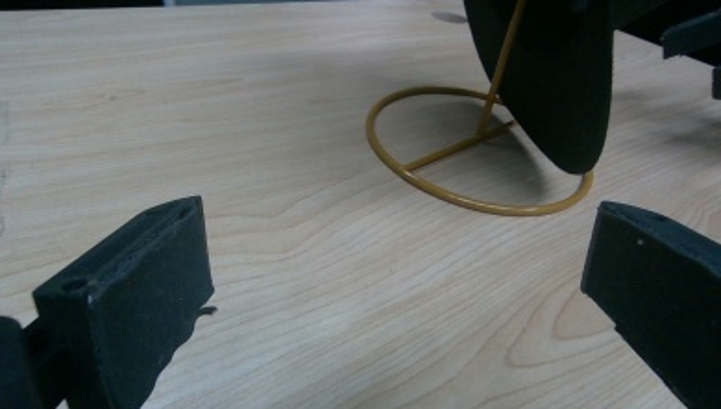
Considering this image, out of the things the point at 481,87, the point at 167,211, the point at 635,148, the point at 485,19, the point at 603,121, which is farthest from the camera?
the point at 481,87

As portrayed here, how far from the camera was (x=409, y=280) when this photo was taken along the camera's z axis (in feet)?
0.620

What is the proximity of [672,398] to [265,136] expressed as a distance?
9.82 inches

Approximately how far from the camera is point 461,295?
0.185 m

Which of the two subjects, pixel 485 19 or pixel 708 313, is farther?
pixel 485 19

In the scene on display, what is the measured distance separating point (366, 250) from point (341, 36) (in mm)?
311

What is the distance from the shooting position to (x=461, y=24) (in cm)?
51.3

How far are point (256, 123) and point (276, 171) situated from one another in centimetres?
5.7

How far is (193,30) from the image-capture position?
1.304ft

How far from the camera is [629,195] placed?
0.264m

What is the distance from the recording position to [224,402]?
5.46 inches

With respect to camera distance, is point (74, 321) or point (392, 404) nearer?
point (74, 321)

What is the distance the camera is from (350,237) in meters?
0.205

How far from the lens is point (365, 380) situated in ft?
0.493

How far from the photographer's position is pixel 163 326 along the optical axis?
73 millimetres

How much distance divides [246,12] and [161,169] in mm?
304

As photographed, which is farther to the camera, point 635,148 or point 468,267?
point 635,148

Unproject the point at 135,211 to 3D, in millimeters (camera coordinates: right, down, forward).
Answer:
(-114, 4, 203)

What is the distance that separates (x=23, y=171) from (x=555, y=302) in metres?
0.284

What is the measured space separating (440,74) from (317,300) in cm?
28.0

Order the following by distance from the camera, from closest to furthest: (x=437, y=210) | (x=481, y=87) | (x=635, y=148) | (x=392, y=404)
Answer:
(x=392, y=404) < (x=437, y=210) < (x=635, y=148) < (x=481, y=87)

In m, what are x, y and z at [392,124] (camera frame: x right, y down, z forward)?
(0.024, -0.059, 0.297)

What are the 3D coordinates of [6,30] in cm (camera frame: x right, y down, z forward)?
(-31.2, -15.3, 35.0)
